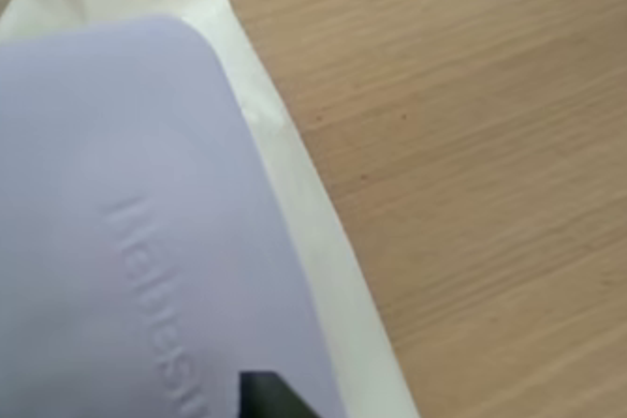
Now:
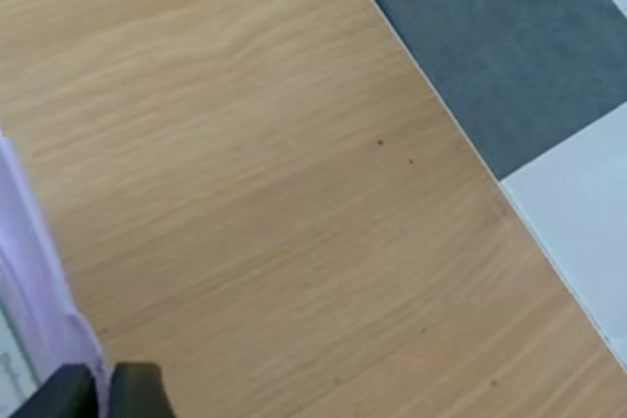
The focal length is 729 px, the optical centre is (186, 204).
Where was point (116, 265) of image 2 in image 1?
[378, 115]
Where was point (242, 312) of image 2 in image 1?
[497, 172]
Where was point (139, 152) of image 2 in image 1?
[401, 8]
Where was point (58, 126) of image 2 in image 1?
out of view
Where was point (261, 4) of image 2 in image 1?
out of view
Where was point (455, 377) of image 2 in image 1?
out of view
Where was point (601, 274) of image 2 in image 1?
out of view
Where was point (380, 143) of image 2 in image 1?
out of view
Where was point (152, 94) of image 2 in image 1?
out of view
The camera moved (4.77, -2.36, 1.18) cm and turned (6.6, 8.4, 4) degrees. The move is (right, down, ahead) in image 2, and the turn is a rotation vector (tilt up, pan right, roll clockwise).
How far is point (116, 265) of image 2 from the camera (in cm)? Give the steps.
Match in image 1: (378, 115)
Lens distortion: small
Without the rotation = (378, 115) rotated by (-6.6, -8.4, -4) degrees = (263, 192)
Shift in x = 263 - 116 = 147 px
Pixels from centre = 263 - 186 = 77 px
Depth = (focal length * move right - pixels from centre * move ahead) / shift = (729 * 4.77 - 77 * 1.18) / 147 = (3477.33 - 90.86) / 147 = 3386.47 / 147 = 23.0 cm
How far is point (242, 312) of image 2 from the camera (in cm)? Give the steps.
Match in image 1: (497, 172)
Lens distortion: small
Without the rotation = (497, 172) rotated by (-6.6, -8.4, -4) degrees = (377, 239)
Shift in x = 377 - 242 = 135 px
Pixels from centre = 377 - 186 = 191 px
Depth = (focal length * move right - pixels from centre * move ahead) / shift = (729 * 4.77 - 191 * 1.18) / 135 = (3477.33 - 225.38) / 135 = 3251.95 / 135 = 24.1 cm
